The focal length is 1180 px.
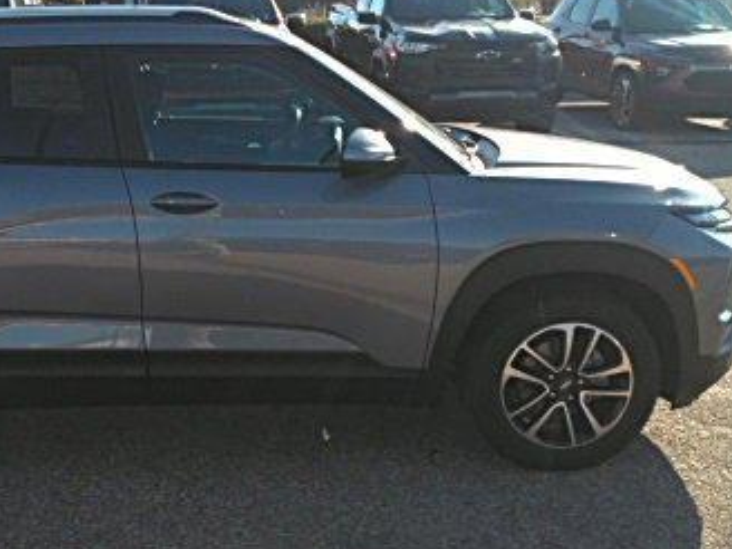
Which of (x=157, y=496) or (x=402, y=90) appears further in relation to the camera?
(x=402, y=90)

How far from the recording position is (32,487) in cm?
418

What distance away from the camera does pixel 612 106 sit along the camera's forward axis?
50.6ft

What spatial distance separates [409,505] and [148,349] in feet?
3.50

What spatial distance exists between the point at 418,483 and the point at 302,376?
60 cm

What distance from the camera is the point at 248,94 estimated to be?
425cm

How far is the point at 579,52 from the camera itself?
16.4m

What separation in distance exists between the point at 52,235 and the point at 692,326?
2.31 metres

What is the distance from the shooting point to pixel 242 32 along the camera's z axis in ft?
13.9

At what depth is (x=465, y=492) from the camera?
4.28 meters

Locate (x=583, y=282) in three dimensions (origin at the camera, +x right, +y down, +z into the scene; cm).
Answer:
(78, 3, 439)

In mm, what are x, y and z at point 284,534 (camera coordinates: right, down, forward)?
(-272, 867, 3912)

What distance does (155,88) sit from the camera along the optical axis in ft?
13.7

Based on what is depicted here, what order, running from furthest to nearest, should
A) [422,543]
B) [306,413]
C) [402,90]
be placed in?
[402,90], [306,413], [422,543]

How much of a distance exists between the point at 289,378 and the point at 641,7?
12.3 m

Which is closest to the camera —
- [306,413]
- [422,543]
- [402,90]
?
[422,543]

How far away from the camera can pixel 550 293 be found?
4.34m

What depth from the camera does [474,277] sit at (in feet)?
13.9

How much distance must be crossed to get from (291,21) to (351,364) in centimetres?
1354

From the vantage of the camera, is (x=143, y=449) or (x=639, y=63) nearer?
(x=143, y=449)

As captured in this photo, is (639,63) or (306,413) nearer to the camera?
(306,413)

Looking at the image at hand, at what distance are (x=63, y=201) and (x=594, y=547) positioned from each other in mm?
2106

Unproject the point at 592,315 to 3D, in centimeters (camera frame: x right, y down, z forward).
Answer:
(81, 15, 434)
